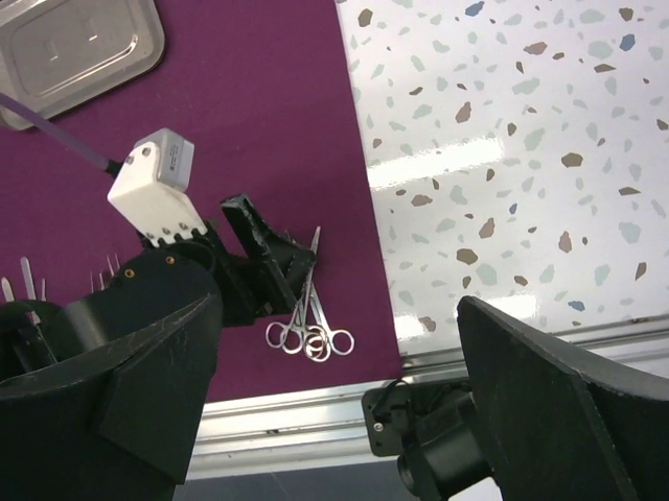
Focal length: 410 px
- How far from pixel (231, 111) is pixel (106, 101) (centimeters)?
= 16.4
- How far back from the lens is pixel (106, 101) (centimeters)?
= 48.6
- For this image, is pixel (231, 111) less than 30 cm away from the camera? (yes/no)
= no
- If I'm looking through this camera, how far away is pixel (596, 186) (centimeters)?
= 39.2
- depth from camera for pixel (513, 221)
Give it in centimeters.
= 40.8
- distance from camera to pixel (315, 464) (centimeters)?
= 45.6
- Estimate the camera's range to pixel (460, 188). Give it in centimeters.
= 41.6
